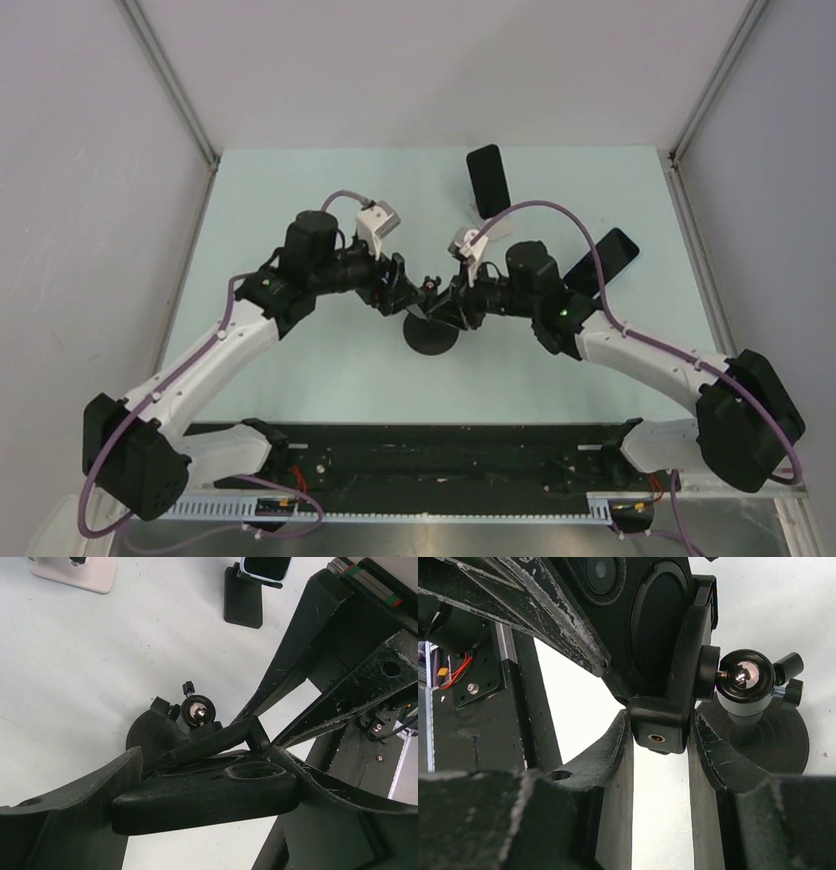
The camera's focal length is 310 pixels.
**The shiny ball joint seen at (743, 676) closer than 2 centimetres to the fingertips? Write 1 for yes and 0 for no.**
0

